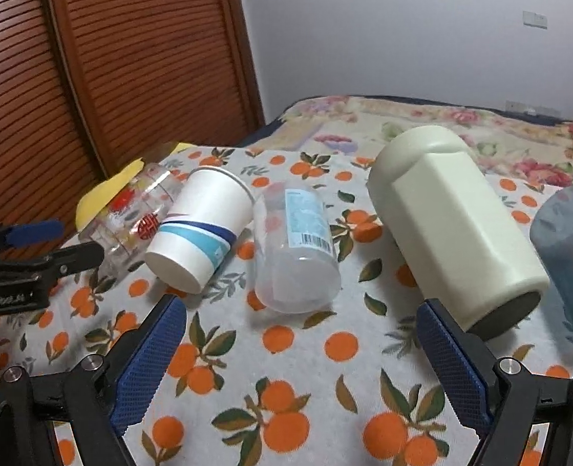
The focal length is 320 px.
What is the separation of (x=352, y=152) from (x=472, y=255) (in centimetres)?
80.3

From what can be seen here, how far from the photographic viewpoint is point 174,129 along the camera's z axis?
2.981 ft

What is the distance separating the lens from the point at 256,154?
401 millimetres

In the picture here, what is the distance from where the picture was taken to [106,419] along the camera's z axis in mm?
54

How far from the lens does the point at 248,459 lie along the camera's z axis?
137 mm

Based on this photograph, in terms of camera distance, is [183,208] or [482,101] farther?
[482,101]

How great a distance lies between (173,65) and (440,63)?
5.219 feet

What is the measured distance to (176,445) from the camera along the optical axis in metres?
0.145

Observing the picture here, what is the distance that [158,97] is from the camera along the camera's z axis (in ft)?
2.695

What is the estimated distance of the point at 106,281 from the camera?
0.848ft

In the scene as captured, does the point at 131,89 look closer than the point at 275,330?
No

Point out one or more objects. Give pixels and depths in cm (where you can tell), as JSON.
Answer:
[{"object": "cream mug", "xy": [452, 230], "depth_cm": 15.0}, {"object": "clear plastic cup", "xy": [296, 251]}]

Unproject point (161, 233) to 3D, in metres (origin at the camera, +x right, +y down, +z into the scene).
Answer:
(-0.091, 0.001, 0.215)

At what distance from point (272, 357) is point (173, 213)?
0.124 m

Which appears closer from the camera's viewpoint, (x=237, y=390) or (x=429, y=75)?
(x=237, y=390)

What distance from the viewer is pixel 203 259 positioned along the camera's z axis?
8.43 inches

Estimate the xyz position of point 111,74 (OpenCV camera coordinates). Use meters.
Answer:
(-0.466, -0.402, 0.656)

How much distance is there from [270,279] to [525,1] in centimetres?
210.9
